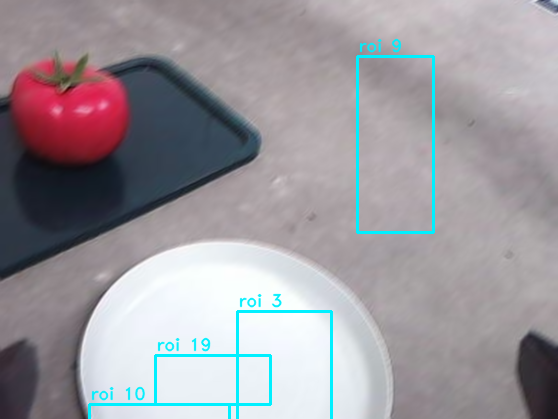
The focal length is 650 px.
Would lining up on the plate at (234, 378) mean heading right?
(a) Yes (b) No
(b)
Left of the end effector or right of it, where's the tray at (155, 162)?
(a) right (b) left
(b)
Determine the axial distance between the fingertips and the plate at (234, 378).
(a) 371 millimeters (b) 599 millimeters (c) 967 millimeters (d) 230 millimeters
(d)
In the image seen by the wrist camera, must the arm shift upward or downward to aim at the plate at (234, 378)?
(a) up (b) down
(b)
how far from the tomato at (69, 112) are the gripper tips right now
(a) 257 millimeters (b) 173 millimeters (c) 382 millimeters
(c)
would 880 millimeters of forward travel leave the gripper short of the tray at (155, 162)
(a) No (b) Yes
(a)
